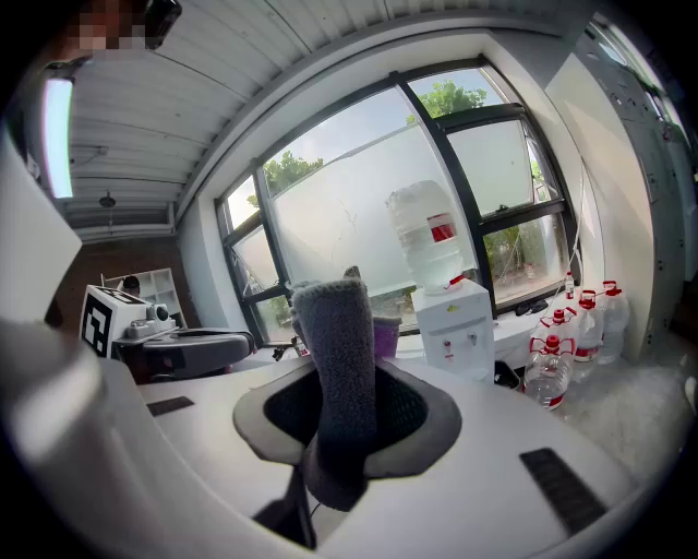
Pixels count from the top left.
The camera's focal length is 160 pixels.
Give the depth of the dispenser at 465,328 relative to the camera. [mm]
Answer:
About 598 millimeters from the camera.
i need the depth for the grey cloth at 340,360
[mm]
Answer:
Estimated at 70 millimeters.
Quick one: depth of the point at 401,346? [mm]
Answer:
Its depth is about 1158 millimeters.
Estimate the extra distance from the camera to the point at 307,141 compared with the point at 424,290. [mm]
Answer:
Close to 564 millimeters.
